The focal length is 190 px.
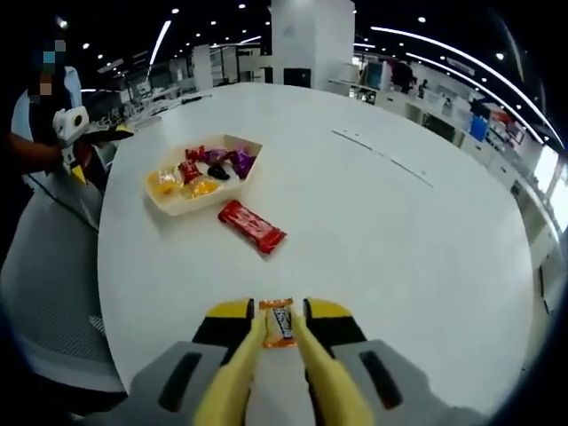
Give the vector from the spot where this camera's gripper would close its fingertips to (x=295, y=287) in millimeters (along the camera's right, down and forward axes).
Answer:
(3, 13, 43)

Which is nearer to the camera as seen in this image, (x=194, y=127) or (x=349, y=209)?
(x=349, y=209)

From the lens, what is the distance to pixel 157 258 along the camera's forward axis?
0.624 feet

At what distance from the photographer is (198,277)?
0.177m

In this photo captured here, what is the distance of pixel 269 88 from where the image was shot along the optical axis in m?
1.053

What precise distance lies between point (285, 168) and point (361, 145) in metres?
0.217

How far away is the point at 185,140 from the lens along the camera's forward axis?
0.434 m

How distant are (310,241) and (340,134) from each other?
34.8 cm

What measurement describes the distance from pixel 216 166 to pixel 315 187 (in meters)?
0.164

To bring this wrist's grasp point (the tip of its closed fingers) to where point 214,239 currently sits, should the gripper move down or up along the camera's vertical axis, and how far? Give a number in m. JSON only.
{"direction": "up", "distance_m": 0.029}

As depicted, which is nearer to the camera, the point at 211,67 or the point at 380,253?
the point at 380,253

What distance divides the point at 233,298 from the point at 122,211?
0.892 ft

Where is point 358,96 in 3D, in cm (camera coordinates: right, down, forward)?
(150.2, -232.7, 279.6)

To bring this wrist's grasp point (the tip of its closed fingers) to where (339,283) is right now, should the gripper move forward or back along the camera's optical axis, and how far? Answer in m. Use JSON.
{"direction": "forward", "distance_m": 0.044}

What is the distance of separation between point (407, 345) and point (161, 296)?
25.8 centimetres

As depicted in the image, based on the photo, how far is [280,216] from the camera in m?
0.234

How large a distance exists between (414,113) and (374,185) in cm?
248.4

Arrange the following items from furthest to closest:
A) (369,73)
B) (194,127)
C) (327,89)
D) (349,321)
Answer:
(327,89) > (369,73) > (194,127) > (349,321)

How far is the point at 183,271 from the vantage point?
18.1 cm

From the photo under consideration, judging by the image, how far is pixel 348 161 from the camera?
1.085ft

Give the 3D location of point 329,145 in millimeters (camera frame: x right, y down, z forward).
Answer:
(108, -160, 381)

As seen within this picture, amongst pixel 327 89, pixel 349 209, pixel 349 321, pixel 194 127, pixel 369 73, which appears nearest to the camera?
pixel 349 321

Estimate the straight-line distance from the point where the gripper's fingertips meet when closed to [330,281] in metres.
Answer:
0.061

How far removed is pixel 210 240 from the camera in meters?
0.210

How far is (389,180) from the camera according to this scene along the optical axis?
29.2 cm

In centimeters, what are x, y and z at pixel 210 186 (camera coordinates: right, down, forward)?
(-9.2, -4.0, 23.2)

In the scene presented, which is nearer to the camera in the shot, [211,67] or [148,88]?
[148,88]
